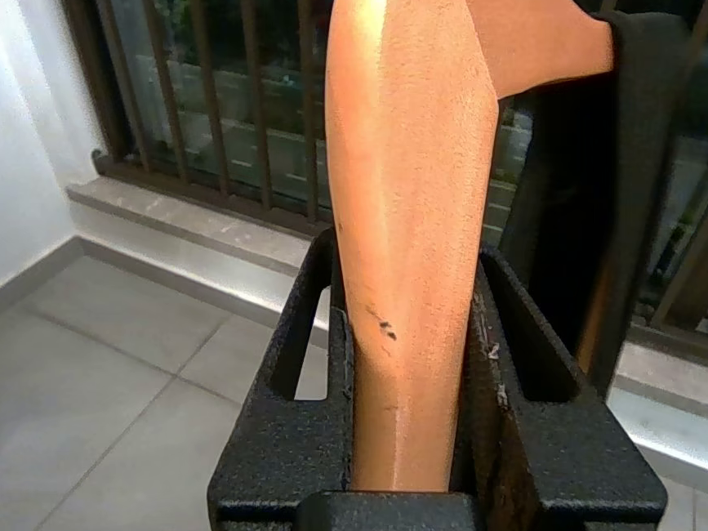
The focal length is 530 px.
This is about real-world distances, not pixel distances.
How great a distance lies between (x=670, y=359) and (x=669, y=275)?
0.571ft

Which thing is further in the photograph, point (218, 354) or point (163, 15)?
point (218, 354)

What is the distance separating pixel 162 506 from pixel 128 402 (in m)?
0.292

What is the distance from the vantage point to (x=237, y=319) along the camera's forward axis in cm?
149.3

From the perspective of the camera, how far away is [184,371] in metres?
1.365

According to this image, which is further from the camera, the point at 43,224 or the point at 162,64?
the point at 43,224

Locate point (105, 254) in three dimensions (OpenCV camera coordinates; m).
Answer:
(-0.761, -0.035, 1.639)

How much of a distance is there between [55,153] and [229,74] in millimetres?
652

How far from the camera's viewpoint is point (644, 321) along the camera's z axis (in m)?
1.036

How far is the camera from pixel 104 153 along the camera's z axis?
149.3 centimetres

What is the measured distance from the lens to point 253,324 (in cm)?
147.6

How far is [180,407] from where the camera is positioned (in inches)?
50.67

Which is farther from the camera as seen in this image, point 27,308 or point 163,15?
point 27,308

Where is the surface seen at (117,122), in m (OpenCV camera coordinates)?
(-0.648, -0.394, 1.456)

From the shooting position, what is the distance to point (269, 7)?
99.5 cm

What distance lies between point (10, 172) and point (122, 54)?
0.472 m

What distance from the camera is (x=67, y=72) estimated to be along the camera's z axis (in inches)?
52.88
